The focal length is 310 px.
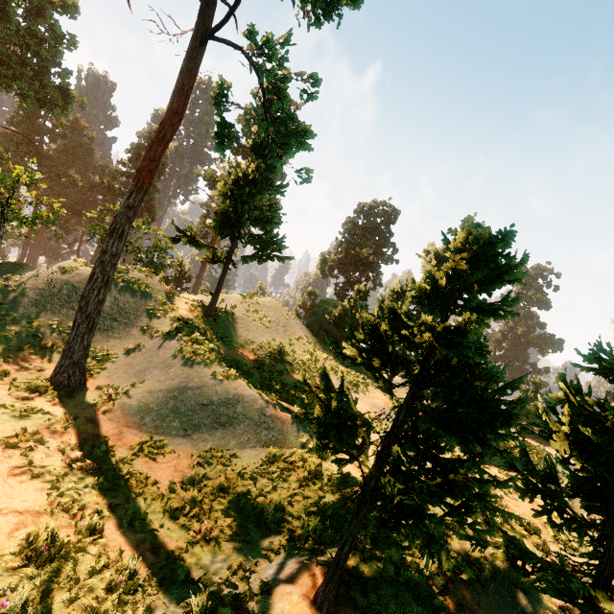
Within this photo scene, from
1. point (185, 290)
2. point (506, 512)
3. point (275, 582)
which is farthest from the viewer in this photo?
point (185, 290)

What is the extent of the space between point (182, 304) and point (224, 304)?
10.3 feet

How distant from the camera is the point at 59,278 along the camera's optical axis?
14.8m

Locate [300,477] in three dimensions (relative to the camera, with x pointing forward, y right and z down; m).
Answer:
(8.73, -0.18, 4.84)

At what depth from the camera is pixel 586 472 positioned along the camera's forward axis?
5.24 meters

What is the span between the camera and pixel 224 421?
34.2ft

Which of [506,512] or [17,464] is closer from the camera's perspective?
[506,512]

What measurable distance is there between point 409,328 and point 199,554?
6.33 metres

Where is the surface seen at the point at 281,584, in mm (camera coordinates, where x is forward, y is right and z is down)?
(5047, -418, 4566)

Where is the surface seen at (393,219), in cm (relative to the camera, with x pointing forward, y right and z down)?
(4506, 1274, -1289)

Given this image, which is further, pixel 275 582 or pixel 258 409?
pixel 258 409

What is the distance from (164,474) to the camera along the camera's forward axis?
333 inches

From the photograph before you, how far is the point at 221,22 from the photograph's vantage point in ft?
28.9

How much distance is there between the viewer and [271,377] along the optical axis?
49.9 feet

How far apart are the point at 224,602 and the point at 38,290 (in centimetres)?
1544

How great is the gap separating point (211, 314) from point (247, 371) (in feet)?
20.2

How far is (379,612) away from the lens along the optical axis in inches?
197

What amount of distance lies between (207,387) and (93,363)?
5683 mm

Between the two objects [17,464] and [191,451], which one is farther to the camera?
[191,451]

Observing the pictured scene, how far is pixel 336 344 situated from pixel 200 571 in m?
5.35

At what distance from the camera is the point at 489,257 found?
161 inches

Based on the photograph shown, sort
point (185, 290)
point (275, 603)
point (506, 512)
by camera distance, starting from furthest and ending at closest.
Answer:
point (185, 290)
point (275, 603)
point (506, 512)

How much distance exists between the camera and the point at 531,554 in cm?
497
